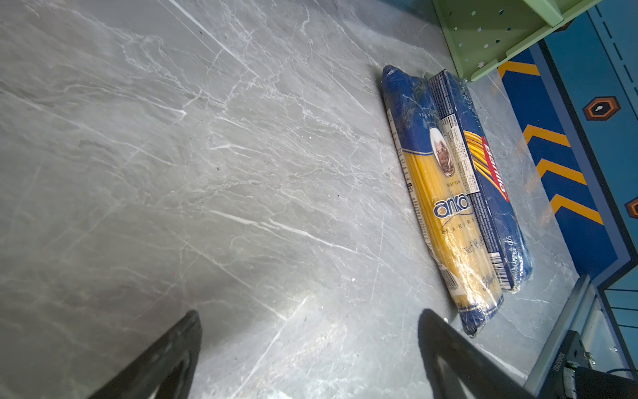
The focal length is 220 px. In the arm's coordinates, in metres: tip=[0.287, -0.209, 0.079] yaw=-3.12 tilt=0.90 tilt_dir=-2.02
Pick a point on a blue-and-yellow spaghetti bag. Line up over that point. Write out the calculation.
Blue-and-yellow spaghetti bag: pixel (448, 223)
Where the gripper would land: (259, 305)
Gap right in the picture ≈ 0.188 m
Gap up in the picture ≈ 0.063 m
Picture right, in the arm's axes = (cos(yaw), sin(yaw)) = (cos(-3.12), sin(-3.12)) = (-1.000, -0.022)
Picture up, in the arm's axes = (-sin(yaw), cos(yaw)) = (0.022, -1.000)
Move = gap right * picture right + gap up * picture up = 0.188 * (-1.000, -0.022) + 0.063 * (0.022, -1.000) = (-0.187, -0.067) m
Target = tip + move = (0.287, -0.209) + (-0.187, -0.067) = (0.100, -0.276) m
Length of the move = sqrt((-0.187)^2 + (-0.067)^2) = 0.199 m
Lined up before the move (within 0.02 m)? 0.199 >= 0.02, so no
